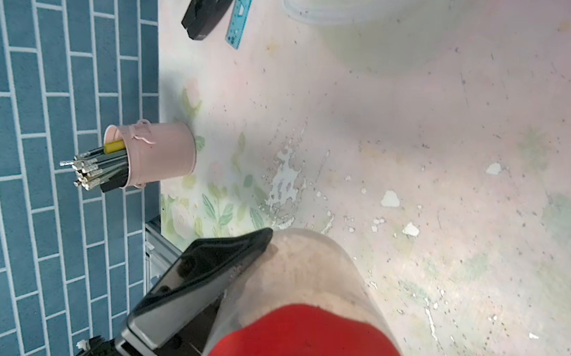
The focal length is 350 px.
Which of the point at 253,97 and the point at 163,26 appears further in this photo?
the point at 163,26

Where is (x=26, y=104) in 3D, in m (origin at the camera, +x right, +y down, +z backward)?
(-0.412, -0.108, -0.558)

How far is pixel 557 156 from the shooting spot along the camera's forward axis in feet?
0.890

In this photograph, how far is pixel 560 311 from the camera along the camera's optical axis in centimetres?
28.3

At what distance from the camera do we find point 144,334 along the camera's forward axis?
177mm

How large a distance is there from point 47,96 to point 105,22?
0.501ft

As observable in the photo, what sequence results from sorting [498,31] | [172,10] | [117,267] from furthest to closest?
[117,267] → [172,10] → [498,31]

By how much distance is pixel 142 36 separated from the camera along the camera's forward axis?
0.656 metres

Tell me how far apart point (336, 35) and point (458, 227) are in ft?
0.730

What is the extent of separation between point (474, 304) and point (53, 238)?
2.252 feet

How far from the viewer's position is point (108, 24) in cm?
61.0

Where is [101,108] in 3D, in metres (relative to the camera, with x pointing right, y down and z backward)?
(-0.336, -0.117, -0.643)

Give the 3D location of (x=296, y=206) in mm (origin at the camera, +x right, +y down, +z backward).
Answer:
(15, 36, -461)

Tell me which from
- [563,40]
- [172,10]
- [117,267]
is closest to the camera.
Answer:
[563,40]

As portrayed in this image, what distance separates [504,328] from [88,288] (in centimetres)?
74.1

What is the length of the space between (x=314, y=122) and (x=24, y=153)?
1.606 ft

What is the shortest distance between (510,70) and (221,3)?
1.168 feet

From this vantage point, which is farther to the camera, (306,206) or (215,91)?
(215,91)

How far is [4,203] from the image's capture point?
1.882 ft

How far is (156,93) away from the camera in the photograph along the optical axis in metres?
0.708

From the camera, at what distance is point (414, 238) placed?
1.171 ft

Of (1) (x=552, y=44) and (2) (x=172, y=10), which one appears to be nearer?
(1) (x=552, y=44)

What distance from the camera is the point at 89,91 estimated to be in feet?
2.029
